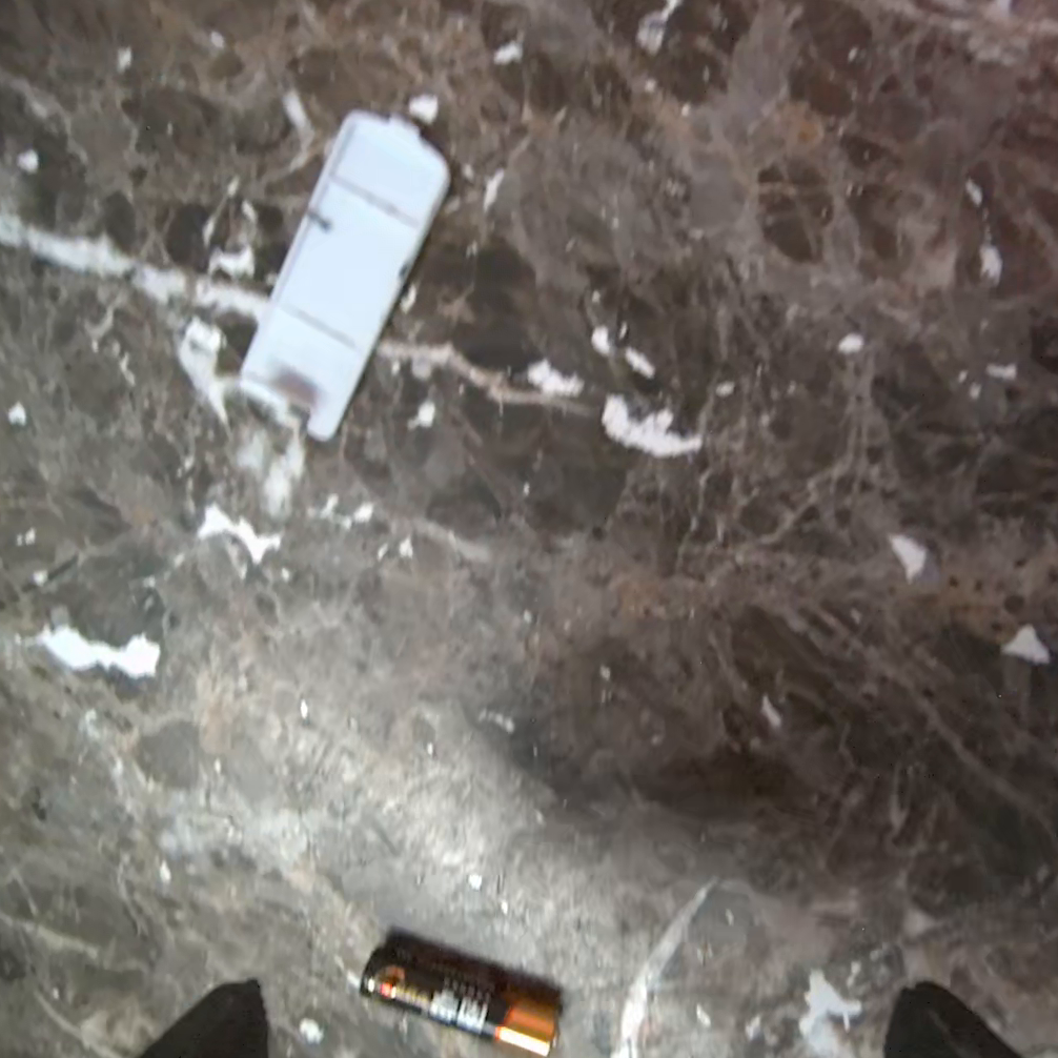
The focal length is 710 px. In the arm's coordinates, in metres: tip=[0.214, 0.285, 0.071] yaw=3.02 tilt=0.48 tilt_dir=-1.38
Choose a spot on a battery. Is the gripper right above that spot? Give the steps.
Battery: pixel (491, 1002)
Where the gripper would land: (607, 867)
Error right in the image ≈ -0.024 m
Error up in the image ≈ -0.026 m
Image right, in the arm's axes = (cos(yaw), sin(yaw)) = (cos(3.02), sin(3.02)) = (-0.993, 0.121)
Image up, in the arm's axes = (-sin(yaw), cos(yaw)) = (-0.121, -0.993)
Move = error right × image right + error up × image up = -0.024 × (-0.993, 0.121) + (-0.026) × (-0.121, -0.993) = (0.027, 0.023) m
Target = tip + move = (0.214, 0.285) + (0.027, 0.023) = (0.241, 0.308) m
Length of the move = √(0.027² + 0.023²) = 0.035 m
Lined up (within 0.02 m)? 0.035 ≥ 0.02, so no
